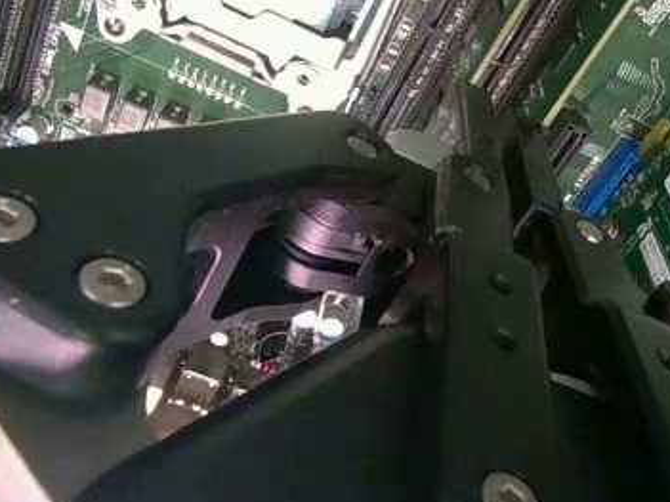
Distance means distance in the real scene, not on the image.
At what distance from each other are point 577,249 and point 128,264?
74 millimetres

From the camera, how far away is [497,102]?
0.20m

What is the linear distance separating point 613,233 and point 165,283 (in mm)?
150

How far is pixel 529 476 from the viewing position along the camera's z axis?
0.07 metres

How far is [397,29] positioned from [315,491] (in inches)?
5.97

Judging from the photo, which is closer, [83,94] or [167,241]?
[167,241]

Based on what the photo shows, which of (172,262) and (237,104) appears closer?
(172,262)

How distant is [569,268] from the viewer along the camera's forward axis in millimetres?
115

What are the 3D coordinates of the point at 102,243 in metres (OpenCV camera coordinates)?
(-0.023, -0.001, 0.079)

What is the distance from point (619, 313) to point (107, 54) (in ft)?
0.54

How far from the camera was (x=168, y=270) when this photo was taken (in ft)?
0.26

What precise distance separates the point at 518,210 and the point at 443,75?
0.08m

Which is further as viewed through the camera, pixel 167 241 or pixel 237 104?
pixel 237 104

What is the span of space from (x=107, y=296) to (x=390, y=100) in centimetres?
14.7

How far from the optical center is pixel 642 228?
0.19m

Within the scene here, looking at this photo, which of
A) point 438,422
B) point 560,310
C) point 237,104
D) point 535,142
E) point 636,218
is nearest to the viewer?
point 438,422

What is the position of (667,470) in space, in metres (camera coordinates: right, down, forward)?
(0.034, 0.023, 0.076)

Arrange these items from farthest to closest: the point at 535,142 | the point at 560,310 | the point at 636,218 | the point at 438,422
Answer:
the point at 636,218 → the point at 535,142 → the point at 560,310 → the point at 438,422

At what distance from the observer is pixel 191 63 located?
8.36 inches

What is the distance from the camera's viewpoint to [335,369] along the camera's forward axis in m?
0.08

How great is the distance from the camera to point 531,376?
0.08m

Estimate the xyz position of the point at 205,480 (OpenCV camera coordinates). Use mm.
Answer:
(-10, 19, 66)

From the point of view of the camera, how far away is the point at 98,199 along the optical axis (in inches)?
3.33
